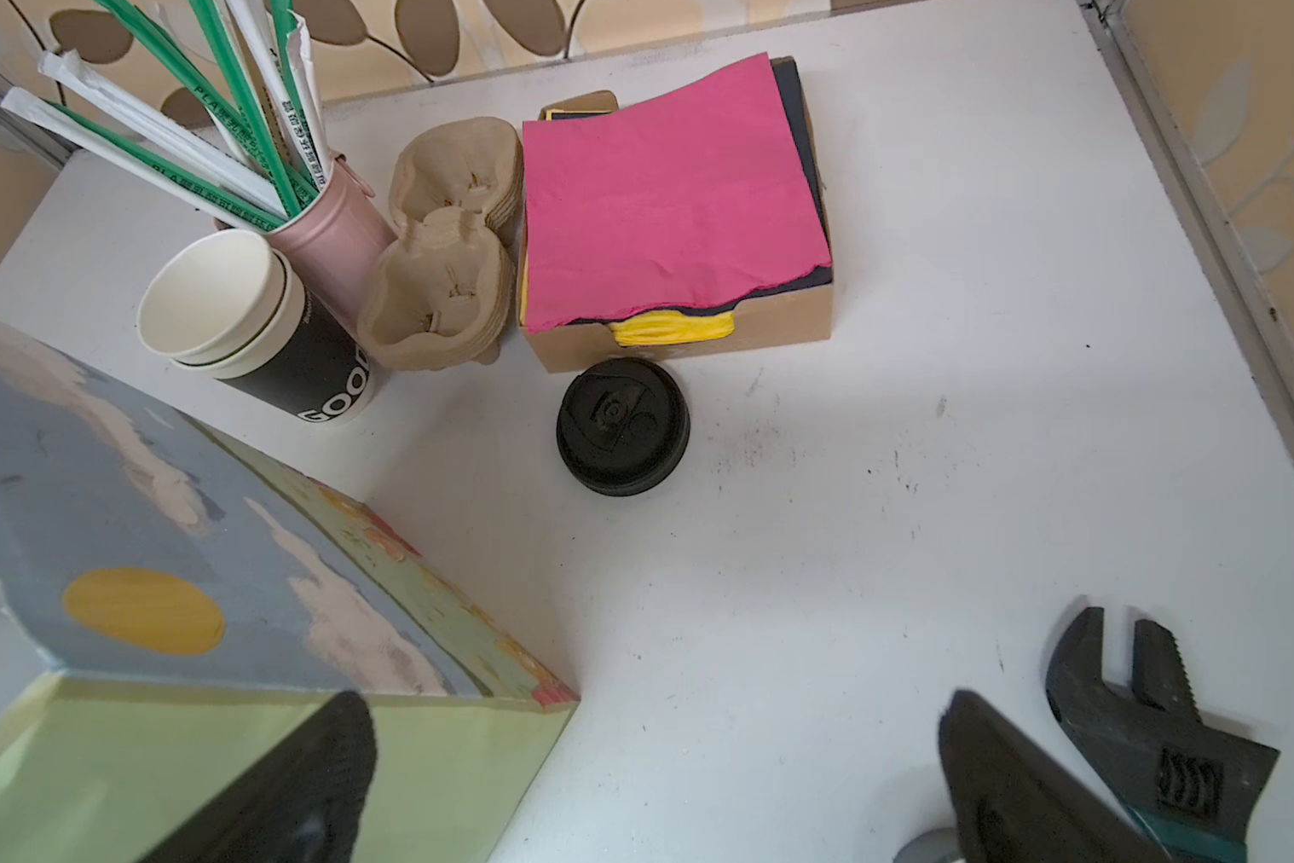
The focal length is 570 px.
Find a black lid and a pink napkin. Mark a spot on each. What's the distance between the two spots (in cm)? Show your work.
Black lid: pixel (622, 416), depth ≈ 36.8 cm
Pink napkin: pixel (673, 217), depth ≈ 40.1 cm
Difference in the image plane ≈ 13.4 cm
Depth difference = 40.1 - 36.8 = 3.3 cm
Straight-line distance = √(difference in the image plane² + depth difference²) = √(13.4² + 3.3²) = 13.8 cm
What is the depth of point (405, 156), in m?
0.473
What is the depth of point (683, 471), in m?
0.372
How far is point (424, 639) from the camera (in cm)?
22.2
